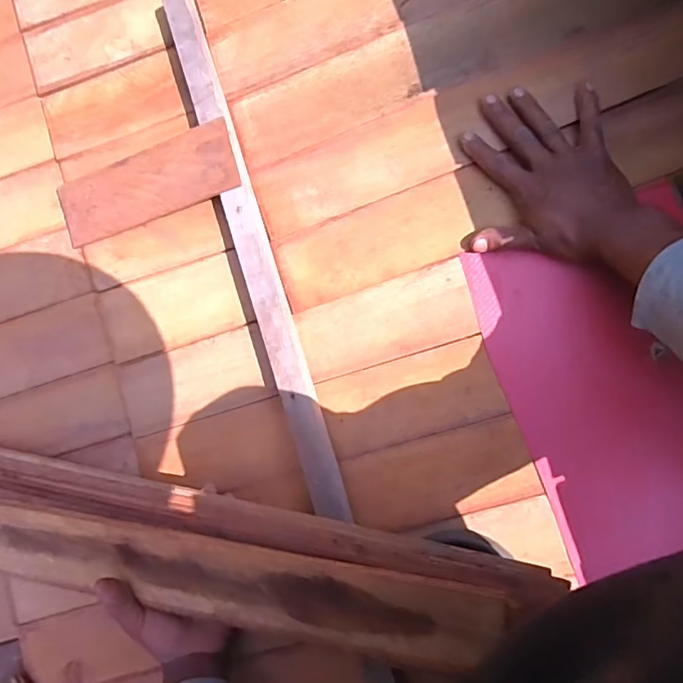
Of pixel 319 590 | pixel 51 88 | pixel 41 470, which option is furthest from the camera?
pixel 51 88

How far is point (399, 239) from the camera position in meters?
0.527

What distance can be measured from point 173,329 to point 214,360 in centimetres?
5.8

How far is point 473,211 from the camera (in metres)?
0.517

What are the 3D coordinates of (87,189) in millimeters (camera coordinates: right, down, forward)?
(-288, -173, 574)

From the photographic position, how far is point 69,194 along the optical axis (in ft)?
1.914

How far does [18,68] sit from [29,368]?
374 mm

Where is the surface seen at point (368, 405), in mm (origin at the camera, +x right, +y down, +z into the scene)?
(28, 66, 525)

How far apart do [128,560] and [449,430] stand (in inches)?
13.11

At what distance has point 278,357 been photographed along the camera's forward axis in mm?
513

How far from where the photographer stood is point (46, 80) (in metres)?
0.600

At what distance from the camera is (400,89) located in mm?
529

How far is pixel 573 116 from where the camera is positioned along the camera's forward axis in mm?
493

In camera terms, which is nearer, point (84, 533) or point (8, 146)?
point (84, 533)

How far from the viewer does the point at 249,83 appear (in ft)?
1.816

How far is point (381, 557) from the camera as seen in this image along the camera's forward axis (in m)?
0.435

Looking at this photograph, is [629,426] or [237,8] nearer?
[629,426]

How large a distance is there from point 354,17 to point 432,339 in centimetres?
35.4

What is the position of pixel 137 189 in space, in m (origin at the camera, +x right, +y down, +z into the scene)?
(-0.223, -0.167, 0.554)

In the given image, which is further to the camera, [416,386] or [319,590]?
[416,386]

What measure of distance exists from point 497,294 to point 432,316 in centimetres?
6.9

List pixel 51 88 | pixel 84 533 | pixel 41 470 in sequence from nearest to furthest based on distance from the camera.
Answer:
pixel 84 533 → pixel 41 470 → pixel 51 88

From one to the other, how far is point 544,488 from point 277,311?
1.042 ft
